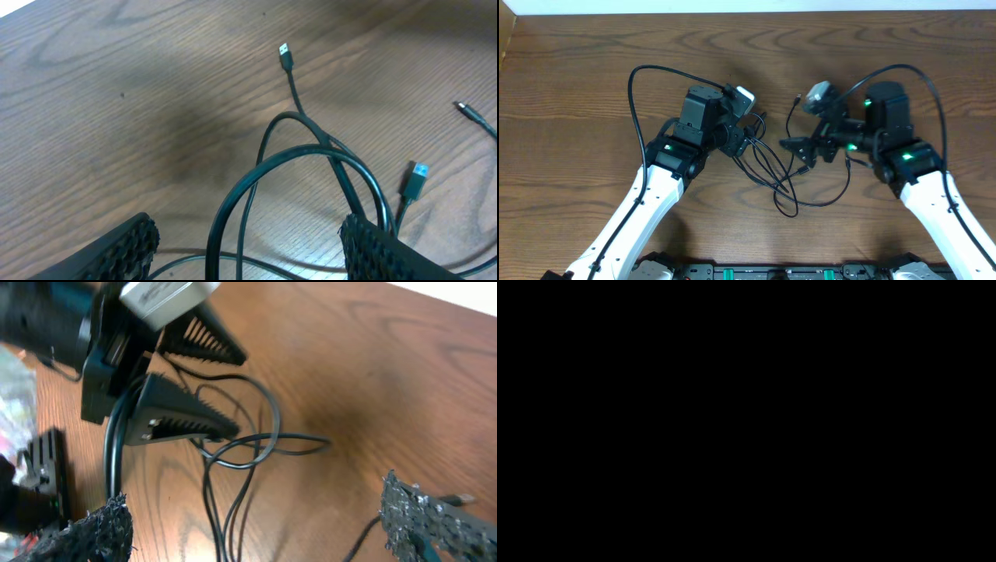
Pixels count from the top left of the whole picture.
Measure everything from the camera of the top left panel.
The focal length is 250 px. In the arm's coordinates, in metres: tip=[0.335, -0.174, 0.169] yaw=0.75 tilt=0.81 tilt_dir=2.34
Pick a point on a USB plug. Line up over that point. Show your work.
USB plug: at (287, 53)
Spot straight below the gripper: (252, 231)
Gap right in the picture ≈ 0.043 m
Gap up in the picture ≈ 0.207 m
Picture right, in the arm's axes = (cos(yaw), sin(yaw)) = (cos(0.75), sin(0.75)) = (0.732, 0.682)
Picture up, in the arm's axes = (-sin(yaw), cos(yaw)) = (-0.682, 0.732)
Move = gap right × picture right + gap up × picture up = 0.043 × (0.732, 0.682) + 0.207 × (-0.682, 0.732) = (-0.110, 0.181) m
Goal = tip + move = (0.335, -0.174) + (-0.110, 0.181) = (0.225, 0.007) m
Distance to move = √((-0.110)² + 0.181²) = 0.212 m
Already lined up (within 0.02 m)? 0.212 ≥ 0.02, so no
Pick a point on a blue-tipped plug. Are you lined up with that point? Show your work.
Blue-tipped plug: at (416, 179)
Spot straight below the gripper: (252, 231)
Gap right in the picture ≈ 0.174 m
Gap up in the picture ≈ 0.052 m
Picture right, in the arm's axes = (cos(yaw), sin(yaw)) = (cos(0.75), sin(0.75)) = (0.732, 0.682)
Picture up, in the arm's axes = (-sin(yaw), cos(yaw)) = (-0.682, 0.732)
Move = gap right × picture right + gap up × picture up = 0.174 × (0.732, 0.682) + 0.052 × (-0.682, 0.732) = (0.092, 0.157) m
Goal = tip + move = (0.335, -0.174) + (0.092, 0.157) = (0.427, -0.017) m
Distance to move = √(0.092² + 0.157²) = 0.182 m
Lined up (within 0.02 m)? 0.182 ≥ 0.02, so no
